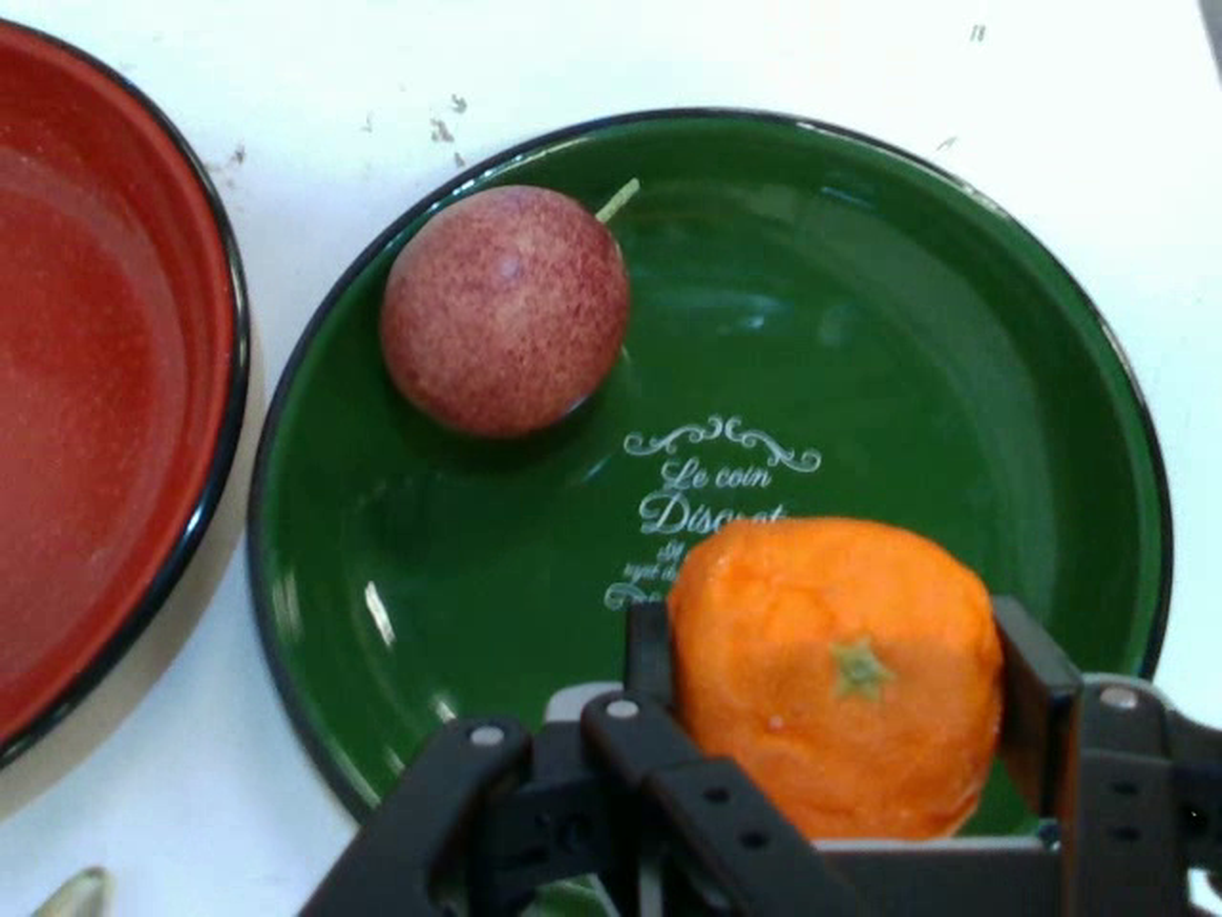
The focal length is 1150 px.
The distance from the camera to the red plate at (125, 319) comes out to 33 cm.
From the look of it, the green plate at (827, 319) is 33 cm from the camera.
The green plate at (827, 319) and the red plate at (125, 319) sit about 20 cm from each other.
